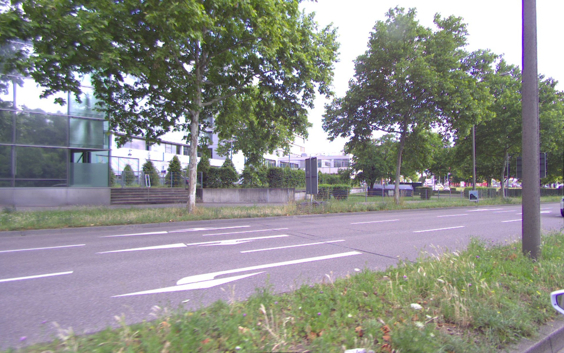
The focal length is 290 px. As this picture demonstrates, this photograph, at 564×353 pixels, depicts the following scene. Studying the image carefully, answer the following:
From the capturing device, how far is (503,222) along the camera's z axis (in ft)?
36.5

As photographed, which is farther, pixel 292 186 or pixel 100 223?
pixel 292 186

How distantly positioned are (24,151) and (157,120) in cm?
908

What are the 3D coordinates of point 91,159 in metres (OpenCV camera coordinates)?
(-12.76, -1.19, 19.12)

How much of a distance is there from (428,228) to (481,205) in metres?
14.4

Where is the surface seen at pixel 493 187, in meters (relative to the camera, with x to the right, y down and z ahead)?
(31.87, 1.33, 43.92)

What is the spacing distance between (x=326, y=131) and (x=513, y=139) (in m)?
25.6

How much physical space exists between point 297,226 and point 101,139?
16.4 meters

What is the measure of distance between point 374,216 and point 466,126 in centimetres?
1334

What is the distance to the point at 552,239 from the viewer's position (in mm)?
5188

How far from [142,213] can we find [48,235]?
162 inches

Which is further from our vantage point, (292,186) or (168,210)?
(292,186)

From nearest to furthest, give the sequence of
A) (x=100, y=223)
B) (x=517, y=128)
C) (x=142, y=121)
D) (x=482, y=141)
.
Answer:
(x=100, y=223) < (x=142, y=121) < (x=517, y=128) < (x=482, y=141)

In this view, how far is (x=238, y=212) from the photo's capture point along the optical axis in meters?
13.5

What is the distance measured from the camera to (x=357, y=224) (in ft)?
34.8

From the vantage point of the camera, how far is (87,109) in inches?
755

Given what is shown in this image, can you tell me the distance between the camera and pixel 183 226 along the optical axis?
10961mm

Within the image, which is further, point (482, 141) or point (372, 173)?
point (372, 173)

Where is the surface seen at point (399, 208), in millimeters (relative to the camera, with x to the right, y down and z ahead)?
(7304, 1811, 18286)

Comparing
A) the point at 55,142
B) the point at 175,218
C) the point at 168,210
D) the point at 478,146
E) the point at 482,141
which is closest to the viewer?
the point at 175,218

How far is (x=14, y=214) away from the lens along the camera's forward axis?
11.9m

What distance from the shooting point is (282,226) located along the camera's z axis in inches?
406

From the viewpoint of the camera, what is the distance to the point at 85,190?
18960mm
